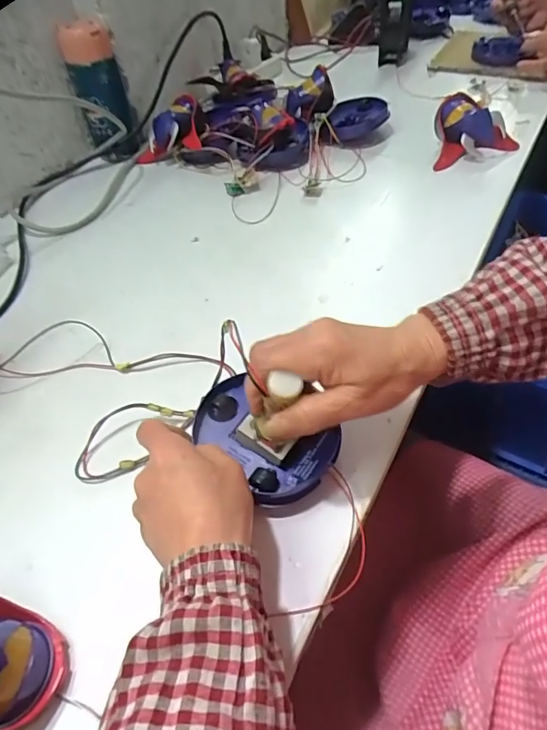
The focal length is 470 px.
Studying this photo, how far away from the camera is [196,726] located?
183mm

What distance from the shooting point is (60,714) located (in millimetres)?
274

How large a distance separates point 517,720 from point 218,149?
68.3cm

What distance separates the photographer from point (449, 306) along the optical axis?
1.031 feet

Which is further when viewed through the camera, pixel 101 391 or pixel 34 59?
pixel 34 59

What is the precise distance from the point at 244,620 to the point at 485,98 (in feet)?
2.756

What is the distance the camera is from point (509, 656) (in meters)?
0.326

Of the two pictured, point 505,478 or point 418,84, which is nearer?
point 505,478

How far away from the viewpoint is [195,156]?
0.672 metres

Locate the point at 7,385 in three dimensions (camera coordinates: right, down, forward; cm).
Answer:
(-25.0, 1.9, 44.3)

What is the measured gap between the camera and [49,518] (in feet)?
1.173

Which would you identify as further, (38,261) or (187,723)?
(38,261)

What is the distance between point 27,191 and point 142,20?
0.295 m

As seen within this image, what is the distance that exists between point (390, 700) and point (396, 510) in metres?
0.170

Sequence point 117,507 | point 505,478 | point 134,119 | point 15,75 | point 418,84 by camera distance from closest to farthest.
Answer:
point 117,507 → point 505,478 → point 15,75 → point 134,119 → point 418,84

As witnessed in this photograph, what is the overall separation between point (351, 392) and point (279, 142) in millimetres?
490

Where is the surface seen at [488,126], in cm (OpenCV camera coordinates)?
(28.5, -31.5, 62.3)

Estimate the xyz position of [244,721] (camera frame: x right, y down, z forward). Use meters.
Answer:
(-0.011, 0.143, 0.190)

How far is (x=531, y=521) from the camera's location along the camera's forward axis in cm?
47.4

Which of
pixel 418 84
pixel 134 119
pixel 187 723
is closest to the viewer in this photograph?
pixel 187 723

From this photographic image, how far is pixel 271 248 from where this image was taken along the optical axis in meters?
0.560

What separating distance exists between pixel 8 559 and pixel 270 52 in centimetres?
95.4

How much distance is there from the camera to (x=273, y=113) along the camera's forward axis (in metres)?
0.641
